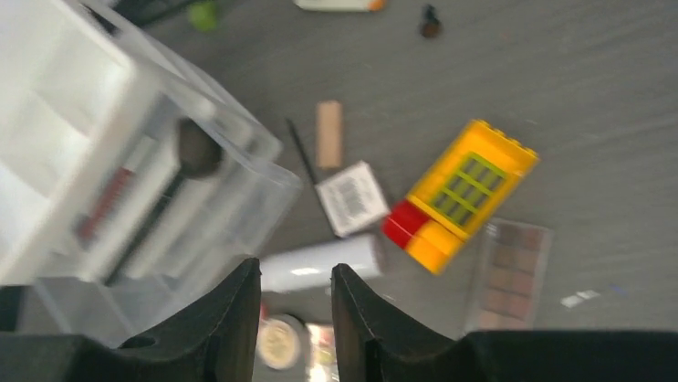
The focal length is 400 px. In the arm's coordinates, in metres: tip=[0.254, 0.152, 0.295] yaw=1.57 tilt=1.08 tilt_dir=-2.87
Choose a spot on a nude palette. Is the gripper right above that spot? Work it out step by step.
Nude palette: pixel (517, 241)
Spot straight below the gripper: (421, 276)
Gap right in the image ≈ 0.089 m
Gap up in the image ≈ 0.031 m
Image right, in the arm's axes = (cos(yaw), sin(yaw)) = (cos(1.57), sin(1.57)) = (0.001, 1.000)
Image up, in the arm's axes = (-sin(yaw), cos(yaw)) = (-1.000, 0.001)
Move = gap right · image right + gap up · image up = 0.089 · (0.001, 1.000) + 0.031 · (-1.000, 0.001) = (-0.031, 0.089) m
Goal = tip + move = (0.254, 0.152) + (-0.031, 0.089) = (0.223, 0.241) m
Length of the move = √((-0.031)² + 0.089²) = 0.094 m
Lined up (within 0.02 m)? 0.094 ≥ 0.02, so no
